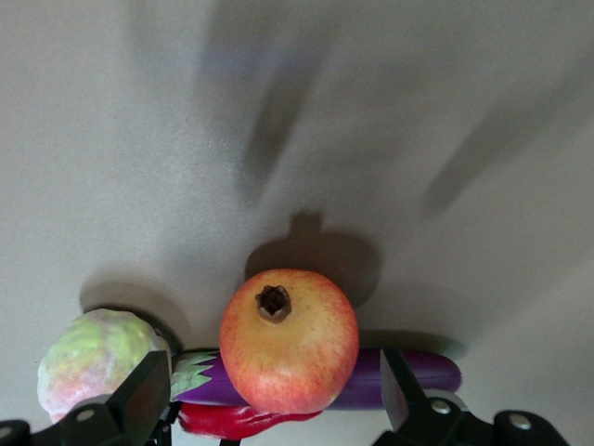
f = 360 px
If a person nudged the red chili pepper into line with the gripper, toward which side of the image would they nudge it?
right

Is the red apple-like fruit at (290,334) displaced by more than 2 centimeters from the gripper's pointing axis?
No.

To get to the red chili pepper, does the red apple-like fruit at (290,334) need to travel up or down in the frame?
down

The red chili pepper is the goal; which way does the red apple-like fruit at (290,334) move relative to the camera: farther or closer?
farther

